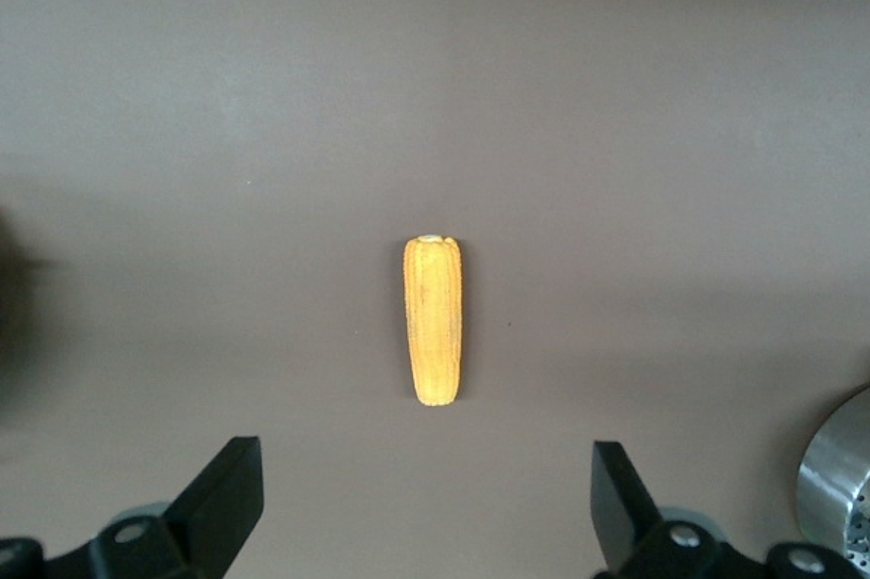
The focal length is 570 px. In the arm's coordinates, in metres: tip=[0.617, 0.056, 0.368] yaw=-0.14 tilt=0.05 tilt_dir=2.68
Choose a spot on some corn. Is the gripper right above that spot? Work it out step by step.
Corn: pixel (431, 255)
Going straight down, the gripper lands at: (471, 273)
Gap right in the image ~ -0.032 m
Gap up in the image ~ 0.022 m
Image right, in the arm's axes = (cos(yaw), sin(yaw)) = (cos(-0.14), sin(-0.14)) = (0.990, -0.140)
Image up, in the arm's axes = (-sin(yaw), cos(yaw)) = (0.140, 0.990)
Move = gap right * image right + gap up * image up = -0.032 * (0.990, -0.140) + 0.022 * (0.140, 0.990) = (-0.029, 0.026) m
Target = tip + move = (0.617, 0.056) + (-0.029, 0.026) = (0.588, 0.082) m
Length of the move = sqrt((-0.029)**2 + 0.026**2) = 0.039 m
Lined up (within 0.02 m)? 0.039 >= 0.02, so no
